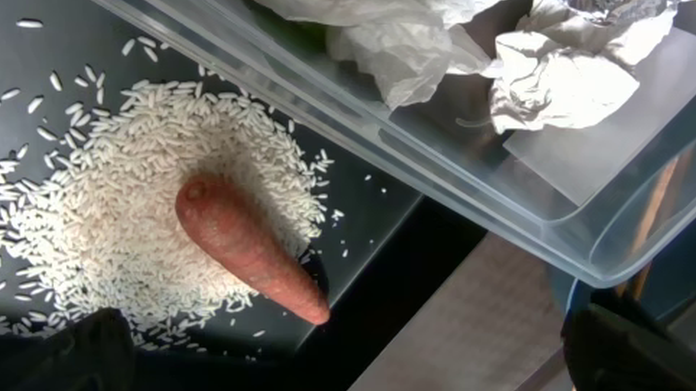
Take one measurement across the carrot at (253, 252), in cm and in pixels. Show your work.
True span ~ 2.4 cm
Opposite edges: (235, 275), (272, 232)
Apparent span = sqrt((272 - 235)**2 + (275 - 232)**2) = 57 px
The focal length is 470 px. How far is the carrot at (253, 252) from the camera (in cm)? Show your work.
Depth = focal length * true span / apparent span = 470 * 2.4 / 57 = 19.8 cm
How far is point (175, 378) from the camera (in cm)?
24.8
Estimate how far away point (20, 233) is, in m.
0.183
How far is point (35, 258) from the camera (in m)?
0.192
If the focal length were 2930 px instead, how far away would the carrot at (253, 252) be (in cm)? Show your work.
Depth = focal length * true span / apparent span = 2930 * 2.4 / 57 = 123.4 cm
